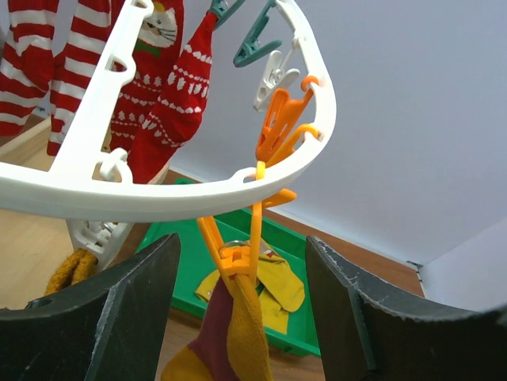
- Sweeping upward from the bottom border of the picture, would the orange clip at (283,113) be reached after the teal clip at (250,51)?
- no
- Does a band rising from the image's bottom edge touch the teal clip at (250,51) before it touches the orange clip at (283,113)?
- no
